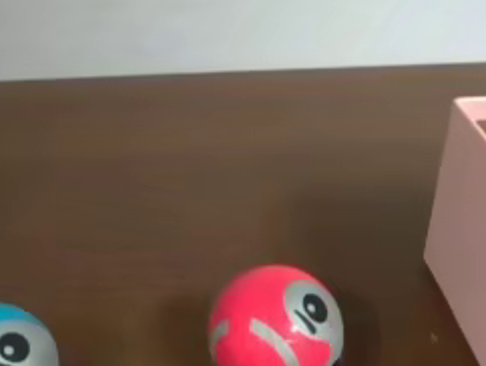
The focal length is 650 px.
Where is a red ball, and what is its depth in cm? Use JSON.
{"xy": [276, 328], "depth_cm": 26.8}
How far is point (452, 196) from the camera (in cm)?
33.5
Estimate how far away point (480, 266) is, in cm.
30.7
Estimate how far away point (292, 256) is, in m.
0.39
